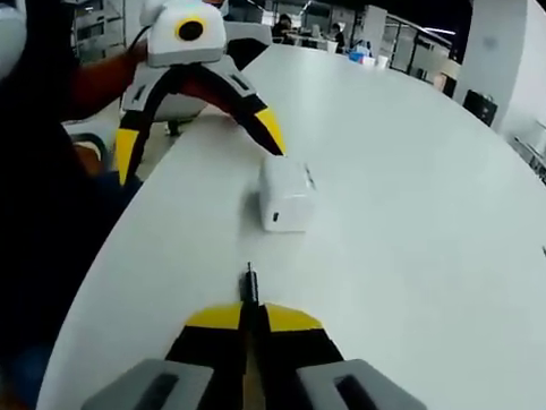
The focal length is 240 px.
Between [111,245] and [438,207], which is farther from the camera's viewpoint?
[438,207]

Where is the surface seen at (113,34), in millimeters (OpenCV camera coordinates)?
(-3083, -3456, 3117)

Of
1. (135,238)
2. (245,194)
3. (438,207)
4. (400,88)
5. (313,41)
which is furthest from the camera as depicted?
(313,41)

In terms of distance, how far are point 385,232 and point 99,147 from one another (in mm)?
558

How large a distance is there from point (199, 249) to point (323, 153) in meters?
0.184

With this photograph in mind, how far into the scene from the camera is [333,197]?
0.214 m

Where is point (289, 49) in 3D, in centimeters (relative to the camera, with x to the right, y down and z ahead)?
(11.7, -92.1, 121.8)

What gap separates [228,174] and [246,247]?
0.275ft

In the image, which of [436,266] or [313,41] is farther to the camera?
[313,41]

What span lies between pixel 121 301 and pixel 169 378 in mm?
83

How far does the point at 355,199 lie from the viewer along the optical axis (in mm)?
216

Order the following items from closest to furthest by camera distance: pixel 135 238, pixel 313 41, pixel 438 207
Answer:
pixel 135 238, pixel 438 207, pixel 313 41

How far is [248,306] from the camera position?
0.118 metres

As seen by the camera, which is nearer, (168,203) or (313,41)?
(168,203)

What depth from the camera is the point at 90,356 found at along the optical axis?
0.084 metres

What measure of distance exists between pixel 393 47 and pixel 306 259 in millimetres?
7263

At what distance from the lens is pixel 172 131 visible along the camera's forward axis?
140.7cm

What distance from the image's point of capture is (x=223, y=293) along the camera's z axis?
133mm

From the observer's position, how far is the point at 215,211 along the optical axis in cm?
18.2

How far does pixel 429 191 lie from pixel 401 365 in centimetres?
21.6

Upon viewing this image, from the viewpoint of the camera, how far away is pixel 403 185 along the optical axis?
252mm

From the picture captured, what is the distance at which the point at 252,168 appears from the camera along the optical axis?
23.1 centimetres

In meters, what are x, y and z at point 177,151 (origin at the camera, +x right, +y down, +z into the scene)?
(-0.101, -0.058, 0.239)
